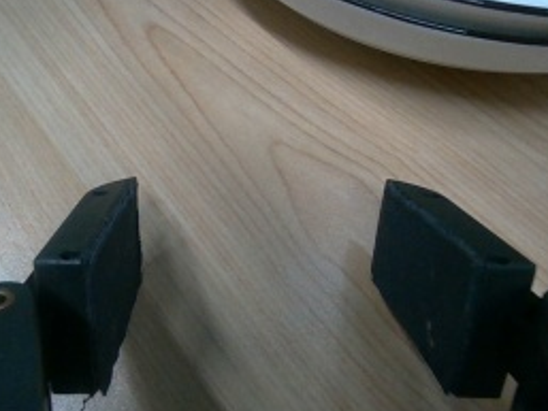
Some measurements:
Query: Is pixel column 425, row 395 in front of pixel column 216, row 52, as seen from the camera?
Result: yep
Query: Can you tell me whether pixel column 470, row 71 or pixel column 60, row 177 is closer to the camera?
Result: pixel column 60, row 177
Query: Pixel column 88, row 392 vs pixel column 367, row 128, which is nearer the lens?
Result: pixel column 88, row 392
